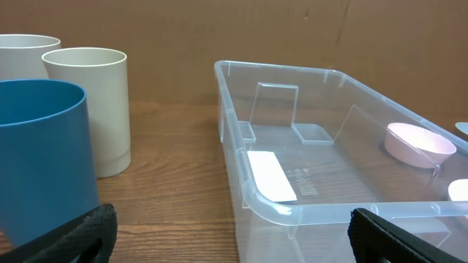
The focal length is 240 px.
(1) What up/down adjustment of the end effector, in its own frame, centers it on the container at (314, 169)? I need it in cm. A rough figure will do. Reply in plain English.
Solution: For the arm to point straight at the container at (314, 169), its up/down shift in the tool frame is 16 cm down.
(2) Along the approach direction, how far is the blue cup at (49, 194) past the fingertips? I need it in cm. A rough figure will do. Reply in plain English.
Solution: For the fingertips to be even with the blue cup at (49, 194), the arm must advance 8 cm.
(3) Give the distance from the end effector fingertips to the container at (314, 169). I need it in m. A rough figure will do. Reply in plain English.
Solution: Measured at the fingertips, my distance to the container at (314, 169) is 0.34 m.
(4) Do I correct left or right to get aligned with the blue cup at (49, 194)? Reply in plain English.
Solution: To center on the blue cup at (49, 194), the arm must translate left.
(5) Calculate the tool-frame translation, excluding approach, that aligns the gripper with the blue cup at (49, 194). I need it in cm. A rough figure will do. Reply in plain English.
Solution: In the end effector's frame, pointing the fingers straight at the blue cup at (49, 194) calls for a shift of 15 cm left and 6 cm down.
